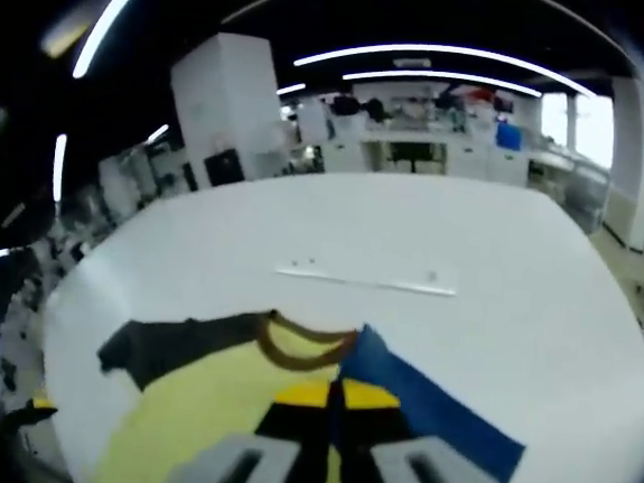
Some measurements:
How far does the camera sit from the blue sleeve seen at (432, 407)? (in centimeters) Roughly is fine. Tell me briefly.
Somewhere near 16 centimeters.
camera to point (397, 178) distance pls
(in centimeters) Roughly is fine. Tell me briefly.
I'd say 78 centimeters.
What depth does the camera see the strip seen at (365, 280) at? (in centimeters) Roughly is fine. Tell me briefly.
Its depth is about 35 centimeters.
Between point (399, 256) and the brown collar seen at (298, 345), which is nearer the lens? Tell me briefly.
Looks like the brown collar seen at (298, 345).
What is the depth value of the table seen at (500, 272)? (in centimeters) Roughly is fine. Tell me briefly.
30 centimeters.
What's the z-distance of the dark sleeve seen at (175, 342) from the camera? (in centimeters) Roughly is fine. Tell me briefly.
About 28 centimeters.
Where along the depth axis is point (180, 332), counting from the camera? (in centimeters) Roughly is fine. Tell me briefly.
Depth: 30 centimeters.
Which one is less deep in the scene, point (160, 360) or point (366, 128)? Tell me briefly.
Point (160, 360) is nearer.
